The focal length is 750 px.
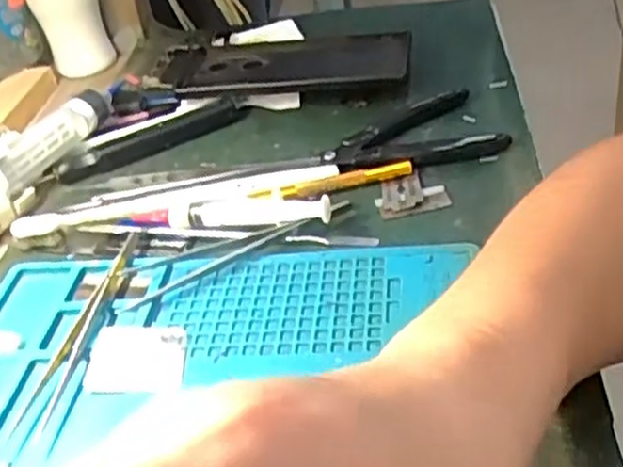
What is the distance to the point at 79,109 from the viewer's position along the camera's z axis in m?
0.49

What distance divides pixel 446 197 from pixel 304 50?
0.694ft

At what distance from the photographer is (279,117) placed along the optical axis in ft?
1.68

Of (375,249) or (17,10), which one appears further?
(17,10)

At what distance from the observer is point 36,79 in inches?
23.87

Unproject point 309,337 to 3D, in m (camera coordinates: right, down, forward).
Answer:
(-0.001, 0.047, 0.339)

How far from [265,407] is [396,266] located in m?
0.24

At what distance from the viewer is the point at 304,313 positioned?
35.0 centimetres

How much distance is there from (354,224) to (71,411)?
16.7cm

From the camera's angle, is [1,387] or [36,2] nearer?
[1,387]

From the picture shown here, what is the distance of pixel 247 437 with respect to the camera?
12.6cm

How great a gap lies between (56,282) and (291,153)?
16.3cm

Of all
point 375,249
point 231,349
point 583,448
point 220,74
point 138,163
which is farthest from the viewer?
point 220,74

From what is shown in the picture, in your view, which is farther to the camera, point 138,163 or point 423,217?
point 138,163

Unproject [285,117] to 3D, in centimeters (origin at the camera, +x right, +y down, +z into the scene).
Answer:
(-1.8, -7.9, 51.1)

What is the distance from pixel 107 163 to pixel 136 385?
0.648 ft

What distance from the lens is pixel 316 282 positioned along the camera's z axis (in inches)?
14.37

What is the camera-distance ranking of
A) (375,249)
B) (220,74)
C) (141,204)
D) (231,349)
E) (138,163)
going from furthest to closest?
(220,74)
(138,163)
(141,204)
(375,249)
(231,349)

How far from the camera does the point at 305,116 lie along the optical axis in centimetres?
51.4

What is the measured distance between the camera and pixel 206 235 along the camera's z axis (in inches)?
16.07

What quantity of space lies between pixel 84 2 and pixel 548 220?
471 mm

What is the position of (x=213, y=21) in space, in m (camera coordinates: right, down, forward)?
(-0.087, -0.188, 0.663)

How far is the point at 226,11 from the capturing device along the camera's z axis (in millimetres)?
654
